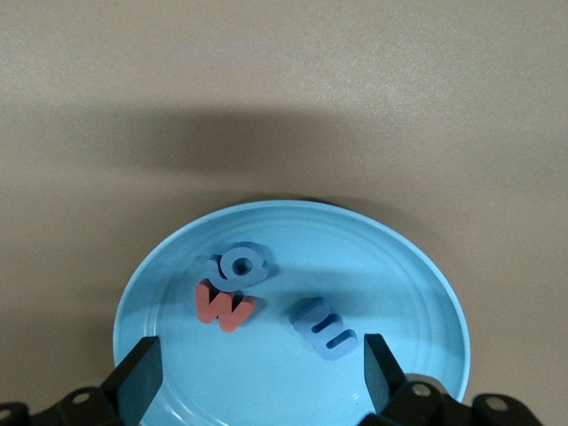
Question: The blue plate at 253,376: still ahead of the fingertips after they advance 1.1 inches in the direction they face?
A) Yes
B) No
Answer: A)

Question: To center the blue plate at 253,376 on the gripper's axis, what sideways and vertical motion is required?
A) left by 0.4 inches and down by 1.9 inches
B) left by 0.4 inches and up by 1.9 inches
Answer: A)

